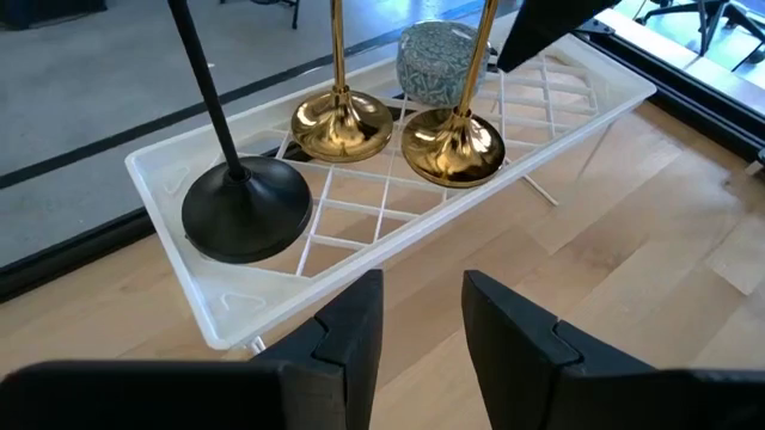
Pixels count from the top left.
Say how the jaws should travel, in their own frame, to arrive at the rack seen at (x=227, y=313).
84 millimeters left; 47 millimeters down; 56 millimeters forward
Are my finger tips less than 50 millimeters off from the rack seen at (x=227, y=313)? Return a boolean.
false
